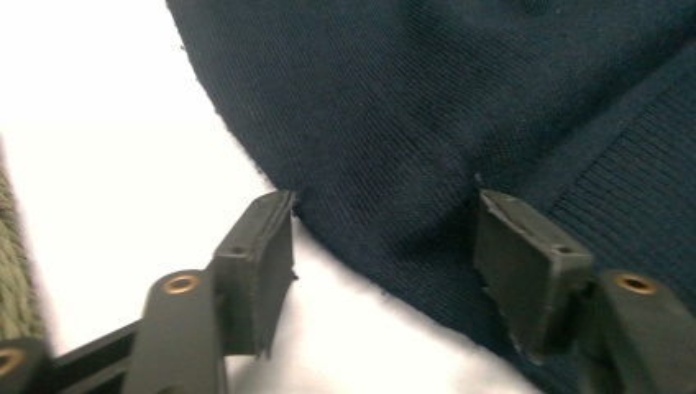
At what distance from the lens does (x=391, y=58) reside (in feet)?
0.445

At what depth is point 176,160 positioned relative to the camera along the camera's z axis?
130 millimetres

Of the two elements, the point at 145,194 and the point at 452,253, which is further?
the point at 145,194

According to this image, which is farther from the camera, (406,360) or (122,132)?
(122,132)

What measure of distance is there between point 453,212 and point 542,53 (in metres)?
0.073

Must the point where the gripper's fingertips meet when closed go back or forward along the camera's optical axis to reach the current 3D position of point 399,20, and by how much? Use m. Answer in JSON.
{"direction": "forward", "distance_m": 0.034}

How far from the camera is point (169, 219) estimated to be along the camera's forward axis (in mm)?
122

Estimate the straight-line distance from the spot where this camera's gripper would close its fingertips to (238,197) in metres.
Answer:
0.046

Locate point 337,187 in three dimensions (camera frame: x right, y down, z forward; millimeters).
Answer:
(-4, -3, 109)

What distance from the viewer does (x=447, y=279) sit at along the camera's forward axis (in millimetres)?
98

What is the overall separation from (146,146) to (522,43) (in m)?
0.143

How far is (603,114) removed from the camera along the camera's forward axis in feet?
0.424

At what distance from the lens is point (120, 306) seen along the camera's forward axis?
10.8 centimetres

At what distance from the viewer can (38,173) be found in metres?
0.121

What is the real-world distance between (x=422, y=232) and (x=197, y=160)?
8.6 centimetres

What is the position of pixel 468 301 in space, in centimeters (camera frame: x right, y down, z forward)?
(3.2, 2.8, 9.6)

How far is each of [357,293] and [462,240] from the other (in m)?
0.034

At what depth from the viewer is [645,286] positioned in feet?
0.208

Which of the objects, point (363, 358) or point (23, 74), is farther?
point (23, 74)

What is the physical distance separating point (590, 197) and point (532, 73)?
4.7 centimetres

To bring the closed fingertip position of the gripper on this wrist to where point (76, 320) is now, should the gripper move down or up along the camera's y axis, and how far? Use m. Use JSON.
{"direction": "down", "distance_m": 0.029}

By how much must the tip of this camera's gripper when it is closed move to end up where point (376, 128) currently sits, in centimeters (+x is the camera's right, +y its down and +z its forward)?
(0.0, -3.0, 0.5)

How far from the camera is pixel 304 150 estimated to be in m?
0.118

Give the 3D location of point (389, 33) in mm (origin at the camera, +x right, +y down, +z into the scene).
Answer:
(16, -66, 143)
